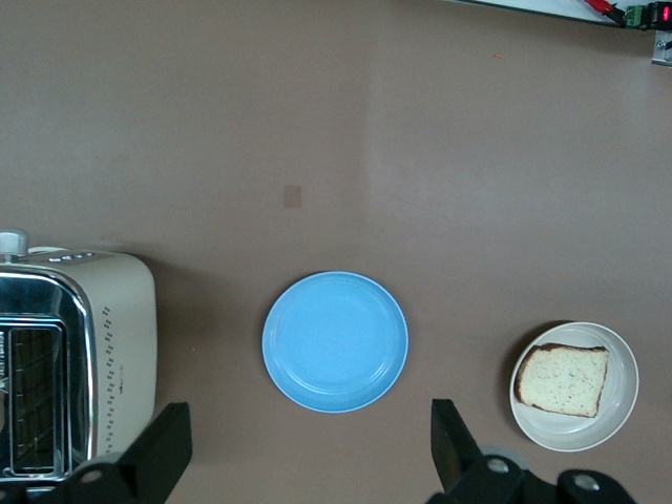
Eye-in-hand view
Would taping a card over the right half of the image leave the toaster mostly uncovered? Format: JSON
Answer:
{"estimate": "yes"}
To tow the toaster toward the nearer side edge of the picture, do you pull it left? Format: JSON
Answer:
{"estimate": "yes"}
